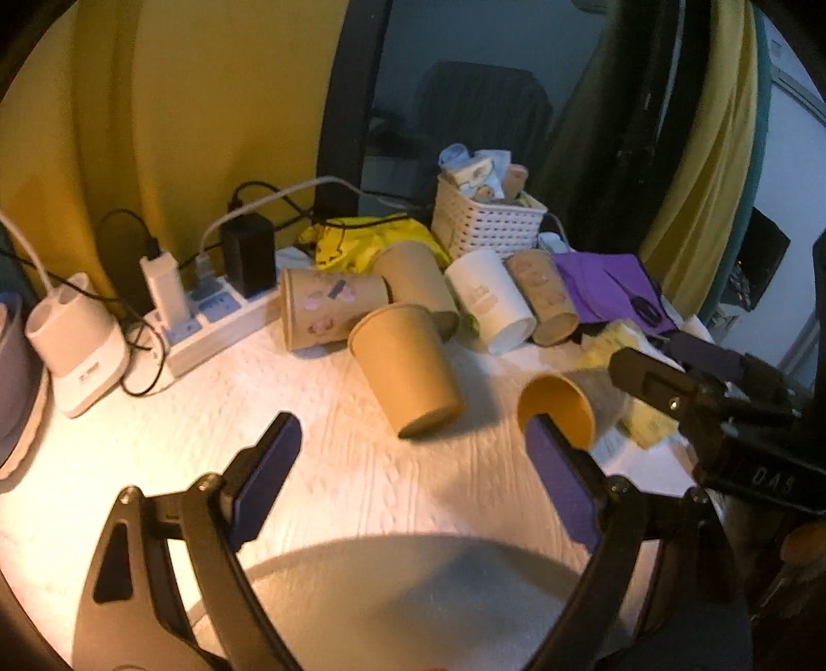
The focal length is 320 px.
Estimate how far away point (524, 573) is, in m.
0.151
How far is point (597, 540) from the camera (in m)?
0.062
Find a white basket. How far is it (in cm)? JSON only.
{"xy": [465, 224], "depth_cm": 30.1}
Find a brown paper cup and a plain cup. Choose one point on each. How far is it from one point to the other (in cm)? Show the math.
Brown paper cup: at (397, 348), depth ≈ 21.0 cm
Plain cup: at (408, 266), depth ≈ 27.6 cm
Offset in the image plane ≈ 7.0 cm
Depth offset = 27.6 − 21.0 = 6.6 cm
Total distance = √(offset in the image plane² + depth offset²) = √(7.0² + 6.6²) = 9.6 cm
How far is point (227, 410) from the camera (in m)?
0.208
